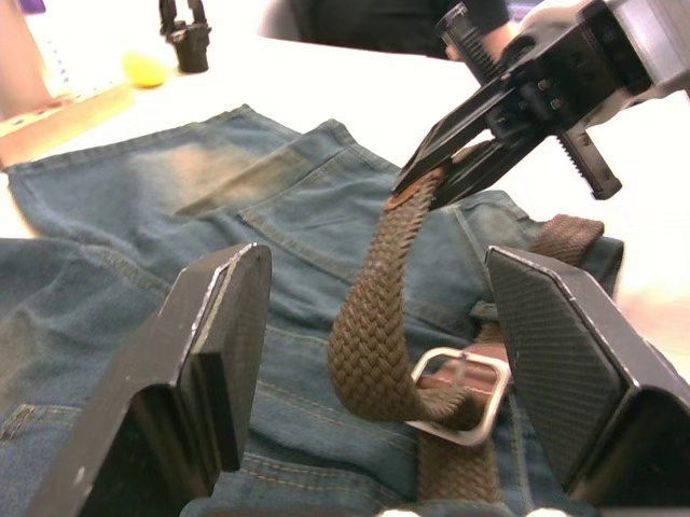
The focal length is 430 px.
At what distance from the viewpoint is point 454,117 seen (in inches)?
7.83

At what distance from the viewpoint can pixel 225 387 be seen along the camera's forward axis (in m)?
0.060

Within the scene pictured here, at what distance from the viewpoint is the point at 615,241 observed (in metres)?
0.299

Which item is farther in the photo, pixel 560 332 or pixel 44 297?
pixel 44 297

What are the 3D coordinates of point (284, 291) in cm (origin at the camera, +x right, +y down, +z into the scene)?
(-4.2, 2.3, 29.1)

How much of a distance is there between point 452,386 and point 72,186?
405 mm

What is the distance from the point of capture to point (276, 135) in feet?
1.661

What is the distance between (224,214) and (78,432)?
32.1 centimetres

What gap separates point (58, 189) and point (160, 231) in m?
0.155

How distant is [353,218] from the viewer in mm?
368

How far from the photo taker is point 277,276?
30.3cm

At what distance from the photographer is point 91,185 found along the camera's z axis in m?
0.412

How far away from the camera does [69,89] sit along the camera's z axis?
1.718 ft

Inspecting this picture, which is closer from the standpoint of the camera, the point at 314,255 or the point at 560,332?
the point at 560,332

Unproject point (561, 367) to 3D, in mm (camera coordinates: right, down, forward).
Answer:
(35, 18, 67)

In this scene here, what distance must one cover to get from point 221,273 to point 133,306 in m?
0.239

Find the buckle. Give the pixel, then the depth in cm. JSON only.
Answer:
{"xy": [458, 394], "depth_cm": 19.0}

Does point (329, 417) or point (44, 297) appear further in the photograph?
point (44, 297)
